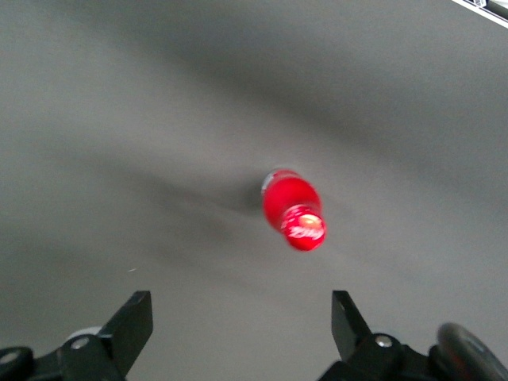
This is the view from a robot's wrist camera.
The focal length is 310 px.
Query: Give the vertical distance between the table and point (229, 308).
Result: ~0.0 centimeters
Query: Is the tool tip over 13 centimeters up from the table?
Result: Yes
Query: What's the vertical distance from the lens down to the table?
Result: ~36.8 centimeters
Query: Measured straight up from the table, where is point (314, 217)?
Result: ~17.4 centimeters
